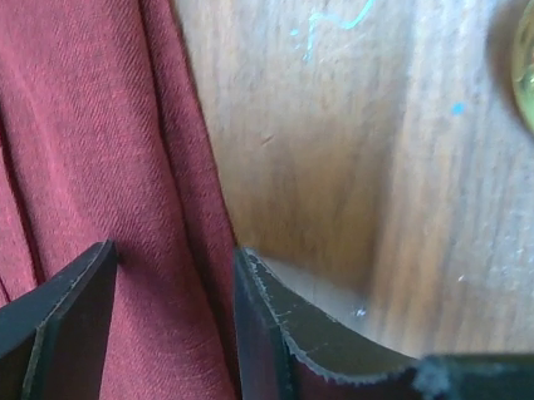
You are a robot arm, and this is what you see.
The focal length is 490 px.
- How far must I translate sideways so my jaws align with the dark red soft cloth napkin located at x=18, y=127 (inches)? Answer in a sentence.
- The left/right displacement of the dark red soft cloth napkin located at x=18, y=127 relative to the tool tip is 2.3 inches left.
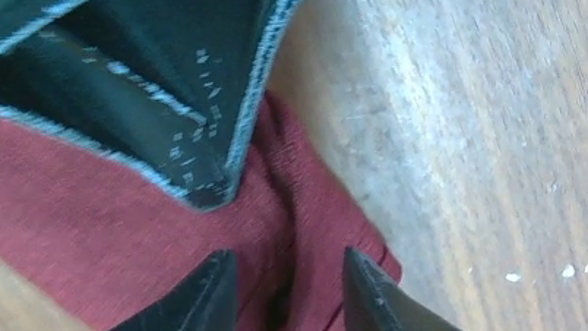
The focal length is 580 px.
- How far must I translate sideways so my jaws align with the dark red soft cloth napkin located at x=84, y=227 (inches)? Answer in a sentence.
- The left/right displacement of the dark red soft cloth napkin located at x=84, y=227 relative to the tool tip is 2.4 inches left.
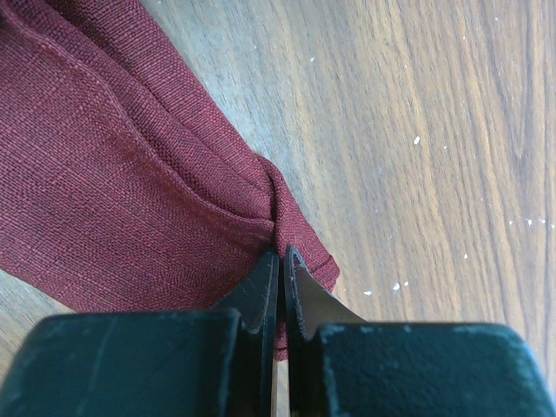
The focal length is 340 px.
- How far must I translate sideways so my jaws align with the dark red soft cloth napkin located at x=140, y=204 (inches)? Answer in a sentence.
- The left/right displacement of the dark red soft cloth napkin located at x=140, y=204 relative to the tool tip is 1.9 inches left.
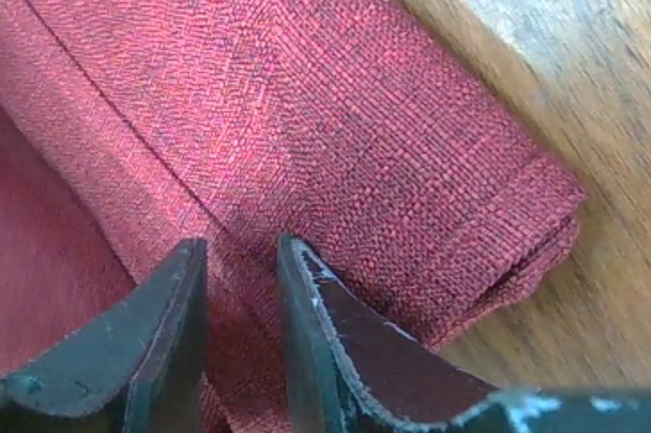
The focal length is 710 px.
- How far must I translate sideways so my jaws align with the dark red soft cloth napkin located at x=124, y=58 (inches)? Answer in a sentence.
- The left/right displacement of the dark red soft cloth napkin located at x=124, y=58 relative to the tool tip is 1.0 inches left.
